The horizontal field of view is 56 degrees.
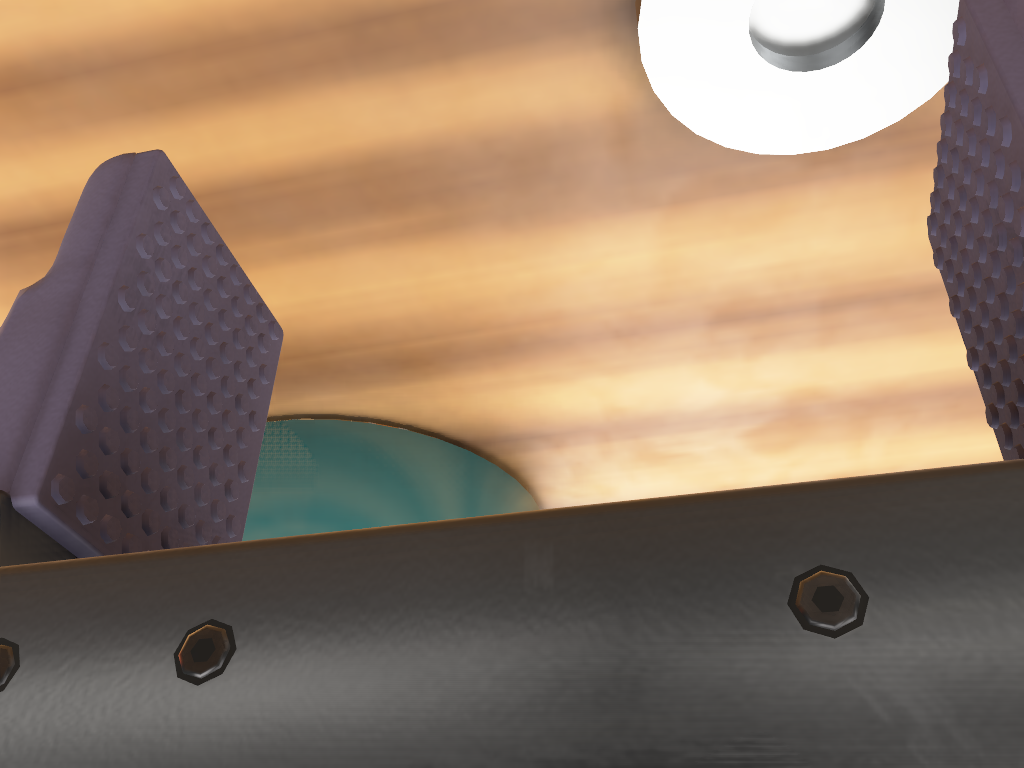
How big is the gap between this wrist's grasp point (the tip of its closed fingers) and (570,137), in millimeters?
84

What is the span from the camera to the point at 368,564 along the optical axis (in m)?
0.071

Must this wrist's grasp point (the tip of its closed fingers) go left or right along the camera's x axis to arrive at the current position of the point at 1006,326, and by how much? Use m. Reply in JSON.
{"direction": "right", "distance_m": 0.047}

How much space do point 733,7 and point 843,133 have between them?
0.127 feet

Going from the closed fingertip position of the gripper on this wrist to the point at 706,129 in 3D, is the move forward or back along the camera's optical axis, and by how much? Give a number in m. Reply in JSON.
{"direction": "forward", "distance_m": 0.068}

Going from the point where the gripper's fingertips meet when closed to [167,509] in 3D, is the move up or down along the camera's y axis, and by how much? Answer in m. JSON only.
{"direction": "down", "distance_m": 0.040}

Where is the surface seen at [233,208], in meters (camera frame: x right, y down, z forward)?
(-0.065, -0.041, 0.226)

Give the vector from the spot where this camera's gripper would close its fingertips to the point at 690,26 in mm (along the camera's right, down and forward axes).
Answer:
(26, -40, 49)

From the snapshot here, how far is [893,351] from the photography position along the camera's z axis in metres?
0.264

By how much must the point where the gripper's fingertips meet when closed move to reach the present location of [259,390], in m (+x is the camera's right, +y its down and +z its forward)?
(-0.043, 0.026, 0.011)

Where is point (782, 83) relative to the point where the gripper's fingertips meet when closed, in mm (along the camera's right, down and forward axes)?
(46, -32, 59)

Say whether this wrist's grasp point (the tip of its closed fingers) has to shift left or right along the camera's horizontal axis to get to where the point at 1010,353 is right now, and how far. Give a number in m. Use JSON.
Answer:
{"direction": "right", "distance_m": 0.046}

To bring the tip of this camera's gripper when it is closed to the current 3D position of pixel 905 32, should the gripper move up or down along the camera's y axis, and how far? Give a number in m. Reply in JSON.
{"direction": "up", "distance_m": 0.039}

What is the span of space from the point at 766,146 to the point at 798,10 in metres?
0.028

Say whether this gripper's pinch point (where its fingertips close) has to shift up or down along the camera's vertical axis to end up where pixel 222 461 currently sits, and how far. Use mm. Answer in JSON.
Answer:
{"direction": "down", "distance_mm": 36}

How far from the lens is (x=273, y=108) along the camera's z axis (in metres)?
0.204

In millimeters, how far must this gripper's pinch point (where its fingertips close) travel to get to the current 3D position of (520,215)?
99

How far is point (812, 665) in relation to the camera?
0.059 meters

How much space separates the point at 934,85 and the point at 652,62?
0.180 feet

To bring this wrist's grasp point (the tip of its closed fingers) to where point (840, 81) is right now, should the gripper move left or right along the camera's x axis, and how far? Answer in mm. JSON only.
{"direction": "right", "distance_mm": 57}
